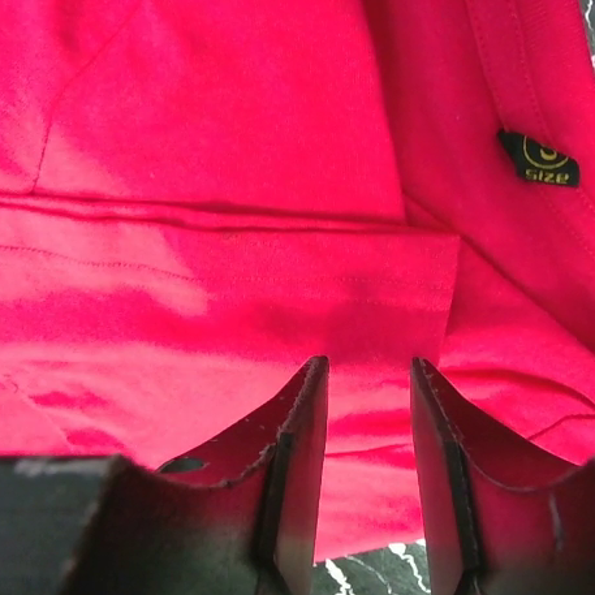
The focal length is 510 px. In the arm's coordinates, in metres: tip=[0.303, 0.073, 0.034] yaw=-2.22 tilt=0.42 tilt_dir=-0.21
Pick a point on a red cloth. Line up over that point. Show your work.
Red cloth: at (221, 185)
Spot straight below the gripper: (376, 345)
Offset right in the picture ≈ -0.046 m
Offset up in the picture ≈ 0.049 m
Picture right, in the arm's axes = (cos(yaw), sin(yaw)) = (cos(-2.22), sin(-2.22)) = (-0.605, -0.797)
Picture up, in the arm's axes = (-sin(yaw), cos(yaw)) = (0.797, -0.605)
Move = offset right × picture right + offset up × picture up = -0.046 × (-0.605, -0.797) + 0.049 × (0.797, -0.605) = (0.067, 0.007) m
Goal = tip + move = (0.303, 0.073) + (0.067, 0.007) = (0.370, 0.080) m
Distance to move = √(0.067² + 0.007²) = 0.067 m
Lined up before the move (within 0.02 m)? 0.067 ≥ 0.02, so no
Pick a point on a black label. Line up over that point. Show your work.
Black label: at (540, 163)
Spot straight below the gripper: (376, 345)
Offset right in the picture ≈ 0.041 m
Offset up in the picture ≈ 0.058 m
Picture right, in the arm's axes = (cos(yaw), sin(yaw)) = (cos(-2.22), sin(-2.22)) = (-0.605, -0.797)
Picture up, in the arm's axes = (-sin(yaw), cos(yaw)) = (0.797, -0.605)
Move = offset right × picture right + offset up × picture up = 0.041 × (-0.605, -0.797) + 0.058 × (0.797, -0.605) = (0.021, -0.068) m
Goal = tip + move = (0.303, 0.073) + (0.021, -0.068) = (0.324, 0.005) m
Distance to move = √(0.021² + (-0.068)²) = 0.071 m
Lined up before the move (within 0.02 m)? 0.071 ≥ 0.02, so no
